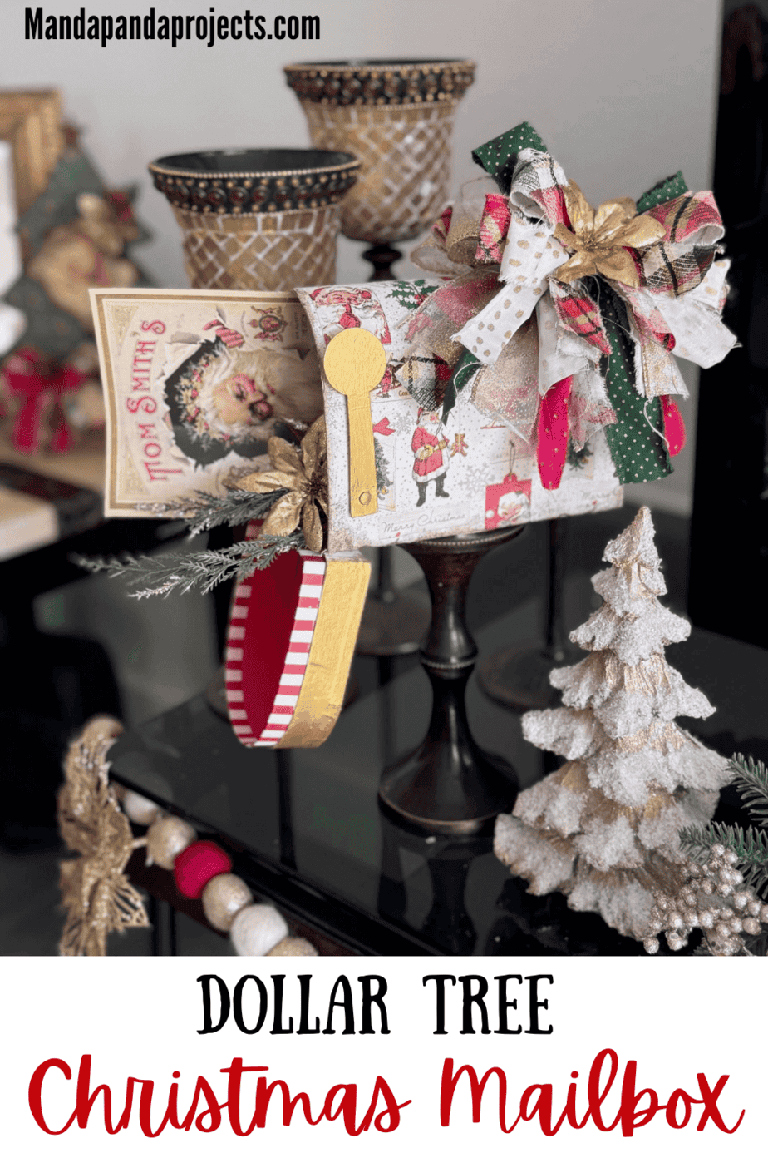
Prompt: Can you measure the mosaic candle holder at [258, 214] to the vintage santa card at [197, 388] (millimetres)? No need to be exact.
Response: 107 mm.

Prompt: Find the distance between the mosaic candle holder at [258, 214] and the camera. Report lengths in millimetres. No need to be exact.
Response: 951 mm.

Prompt: From the camera, how far is the frosted cedar sprig at [194, 566] (millimetres)? No need to be exact.
Response: 902 mm.

Prompt: Who is nearer to the camera, the vintage santa card at [197, 388] or the spot at pixel [539, 104]?
Response: The vintage santa card at [197, 388].

Prompt: For this image, determine the depth of the spot at pixel [253, 11]. Report lengths in millimetres. No need to be exact.
Response: 1072 mm.

Prompt: What is the distance between the camera and the spot at pixel [487, 800] (millimetres)? No need to be exact.
Response: 1010 mm.

Prompt: For this image, is the spot at pixel [201, 196] less than 2300 mm away from the camera?
Response: Yes.

Prompt: How distant is the frosted cedar sprig at [194, 566] from the spot at pixel [201, 196] (millimetres)? No need to be exact.
Response: 214 mm.

